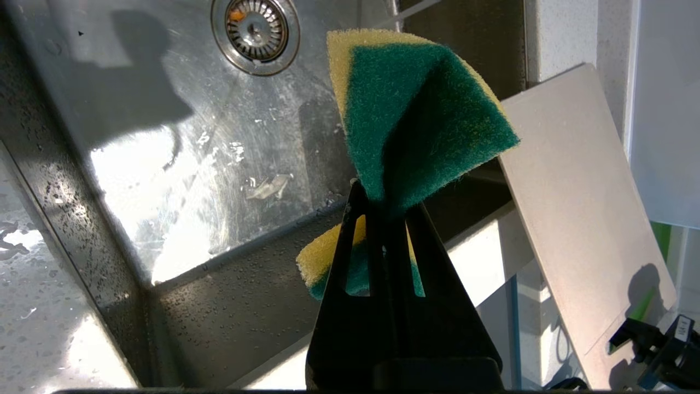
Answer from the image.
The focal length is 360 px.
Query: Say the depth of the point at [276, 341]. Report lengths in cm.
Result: 31.8 cm
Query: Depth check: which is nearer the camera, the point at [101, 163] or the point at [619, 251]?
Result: The point at [101, 163]
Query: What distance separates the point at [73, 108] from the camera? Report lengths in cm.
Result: 35.7 cm
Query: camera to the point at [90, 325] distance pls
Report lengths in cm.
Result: 21.0 cm
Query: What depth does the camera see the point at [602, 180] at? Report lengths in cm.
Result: 46.1 cm
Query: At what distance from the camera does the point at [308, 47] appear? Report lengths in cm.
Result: 49.4 cm
